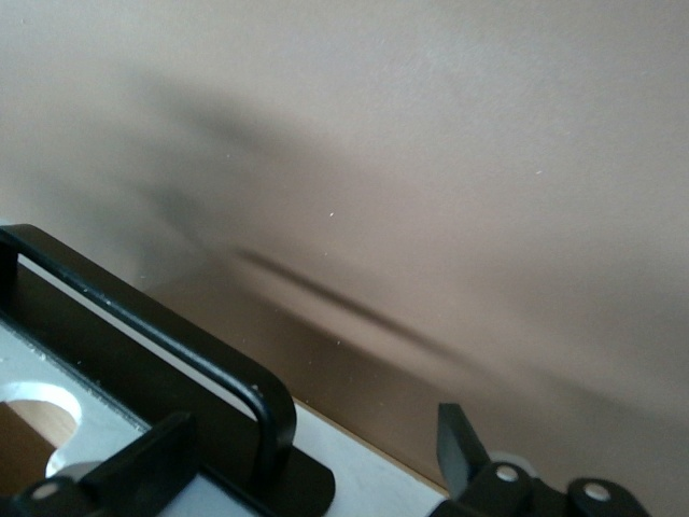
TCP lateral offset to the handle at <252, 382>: 0.9 in left
